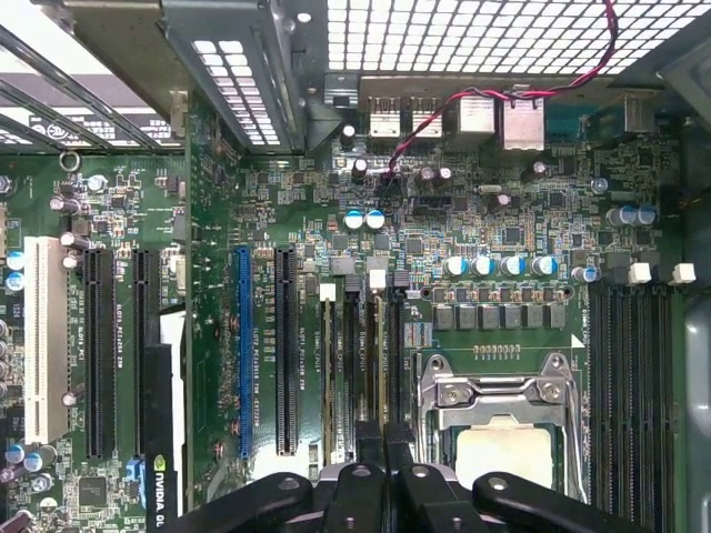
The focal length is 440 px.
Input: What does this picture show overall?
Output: It shows the inside of an open computer, with a green circuit board full of slots and chips, and a black gripper reaching in from the bottom edge.
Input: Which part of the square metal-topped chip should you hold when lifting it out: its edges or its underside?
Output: Edges
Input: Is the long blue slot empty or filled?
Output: The blue slot is empty.
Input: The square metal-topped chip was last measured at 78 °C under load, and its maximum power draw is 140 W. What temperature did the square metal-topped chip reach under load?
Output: It reached 78 °C under load.
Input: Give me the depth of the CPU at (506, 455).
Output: 19.5 cm.
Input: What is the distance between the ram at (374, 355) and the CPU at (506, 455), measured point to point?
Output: 7.3 cm.
